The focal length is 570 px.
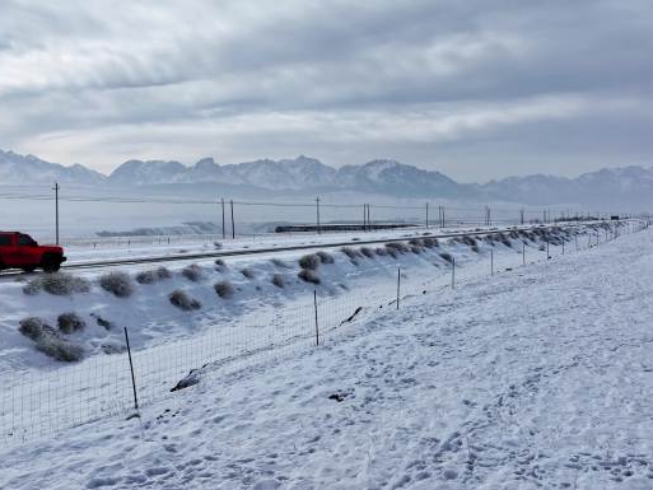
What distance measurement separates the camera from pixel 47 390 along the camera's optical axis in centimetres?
1692

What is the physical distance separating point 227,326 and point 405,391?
15254 millimetres

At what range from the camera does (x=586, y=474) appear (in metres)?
8.59

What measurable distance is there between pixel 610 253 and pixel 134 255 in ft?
137

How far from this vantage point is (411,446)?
31.4 ft

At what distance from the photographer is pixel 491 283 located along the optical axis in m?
31.8

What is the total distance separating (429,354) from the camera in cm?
1554

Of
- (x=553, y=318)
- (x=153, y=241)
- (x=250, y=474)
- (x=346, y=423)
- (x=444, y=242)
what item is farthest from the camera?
(x=153, y=241)

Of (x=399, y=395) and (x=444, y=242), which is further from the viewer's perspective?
(x=444, y=242)

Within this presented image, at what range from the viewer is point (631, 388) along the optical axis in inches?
488

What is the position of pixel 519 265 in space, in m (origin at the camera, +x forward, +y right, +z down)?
(47.38, 16.14, 1.71)

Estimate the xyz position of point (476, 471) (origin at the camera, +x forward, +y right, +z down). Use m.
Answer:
(8.67, 2.29, 3.47)

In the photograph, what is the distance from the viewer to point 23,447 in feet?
32.6

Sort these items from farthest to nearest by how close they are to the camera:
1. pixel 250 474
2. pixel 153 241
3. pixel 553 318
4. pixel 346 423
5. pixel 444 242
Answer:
pixel 153 241, pixel 444 242, pixel 553 318, pixel 346 423, pixel 250 474

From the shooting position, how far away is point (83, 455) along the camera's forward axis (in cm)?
956

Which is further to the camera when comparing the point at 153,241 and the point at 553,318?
the point at 153,241

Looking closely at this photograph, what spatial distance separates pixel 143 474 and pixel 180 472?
22.3 inches

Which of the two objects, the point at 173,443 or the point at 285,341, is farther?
the point at 285,341

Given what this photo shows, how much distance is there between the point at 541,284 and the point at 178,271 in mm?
19470

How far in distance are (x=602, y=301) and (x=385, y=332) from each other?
10997 mm

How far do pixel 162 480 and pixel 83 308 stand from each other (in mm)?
16858

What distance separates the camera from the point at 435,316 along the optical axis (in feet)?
70.7

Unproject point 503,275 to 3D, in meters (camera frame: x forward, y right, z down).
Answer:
(35.90, 11.18, 1.94)
